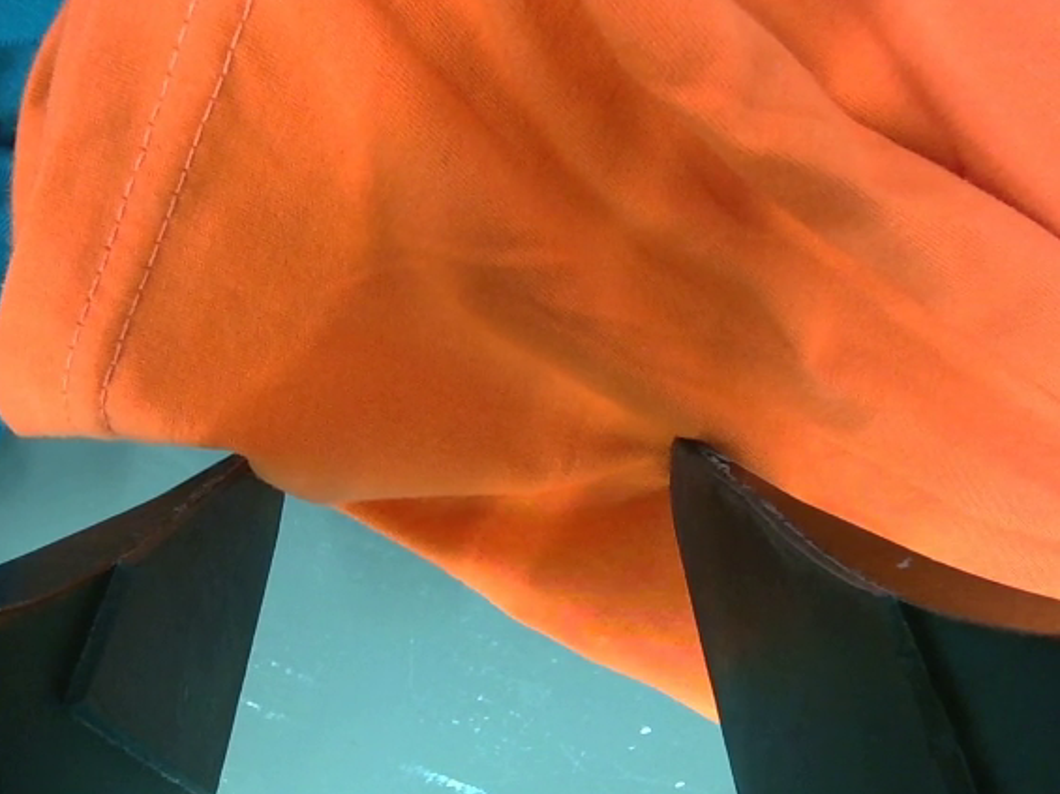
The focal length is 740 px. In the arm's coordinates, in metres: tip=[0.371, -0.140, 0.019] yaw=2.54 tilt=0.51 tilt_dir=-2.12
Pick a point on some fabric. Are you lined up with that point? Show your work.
Fabric: at (432, 213)
Going straight down, the gripper lands at: (473, 459)
Gap right in the picture ~ -0.005 m
Gap up in the picture ~ 0.053 m
Picture right, in the arm's axes = (cos(yaw), sin(yaw)) = (cos(2.54), sin(2.54)) = (-0.824, 0.566)
Picture up, in the arm's axes = (-sin(yaw), cos(yaw)) = (-0.566, -0.824)
Move = gap right * picture right + gap up * picture up = -0.005 * (-0.824, 0.566) + 0.053 * (-0.566, -0.824) = (-0.026, -0.047) m
New position = tip + move = (0.371, -0.140) + (-0.026, -0.047) = (0.345, -0.187) m
Distance to move = sqrt((-0.026)**2 + (-0.047)**2) = 0.054 m
Lined up (within 0.02 m)? 0.054 >= 0.02, so no
